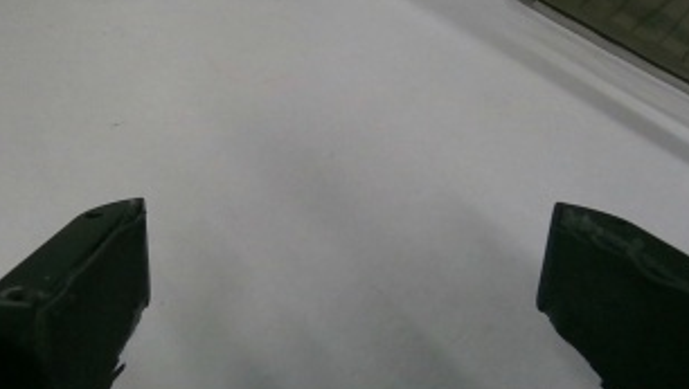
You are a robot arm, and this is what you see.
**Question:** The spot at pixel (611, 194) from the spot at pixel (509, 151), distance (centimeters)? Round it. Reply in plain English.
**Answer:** Just about 3 cm.

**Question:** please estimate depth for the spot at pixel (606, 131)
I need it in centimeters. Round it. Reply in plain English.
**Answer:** It's 17 cm away.

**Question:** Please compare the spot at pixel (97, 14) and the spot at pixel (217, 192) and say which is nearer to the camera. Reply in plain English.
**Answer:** The closer one is the spot at pixel (217, 192).

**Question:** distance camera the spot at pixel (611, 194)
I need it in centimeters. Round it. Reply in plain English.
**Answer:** That's 16 cm.

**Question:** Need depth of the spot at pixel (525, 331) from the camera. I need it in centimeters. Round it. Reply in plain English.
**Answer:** Roughly 13 cm.

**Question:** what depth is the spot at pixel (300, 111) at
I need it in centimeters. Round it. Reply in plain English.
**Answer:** 16 cm, roughly.

